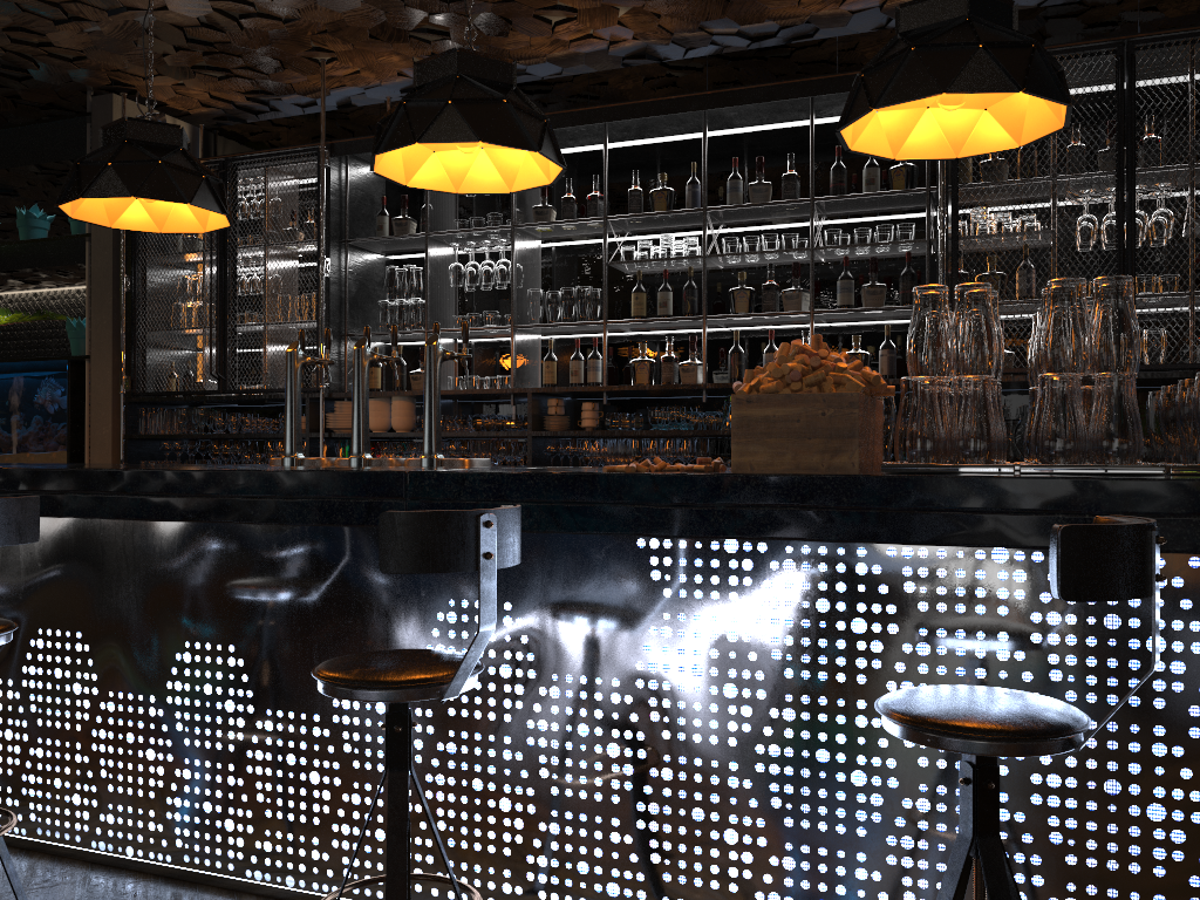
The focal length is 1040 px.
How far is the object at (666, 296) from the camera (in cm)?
575.8
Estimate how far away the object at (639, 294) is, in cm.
578.9
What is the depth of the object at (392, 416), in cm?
622.8
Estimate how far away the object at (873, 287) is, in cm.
529.7
